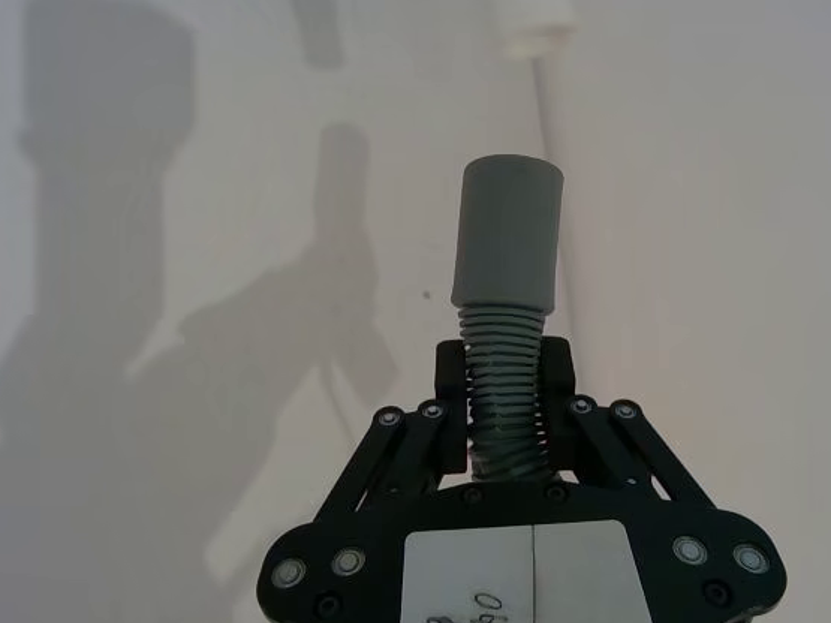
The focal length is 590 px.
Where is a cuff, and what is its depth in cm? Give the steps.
Pixel: (508, 229)
Endpoints: (502, 304), (514, 154)
Apparent size = √((514 - 502)² + (304 - 154)²) = 150 px
Real size ≈ 4.3 cm
Distance from the camera = focal length × real size / apparent size = 590 × 4.3 / 150 = 16.9 cm
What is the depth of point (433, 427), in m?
0.151
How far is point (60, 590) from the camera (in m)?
0.191
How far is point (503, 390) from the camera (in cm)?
16.2
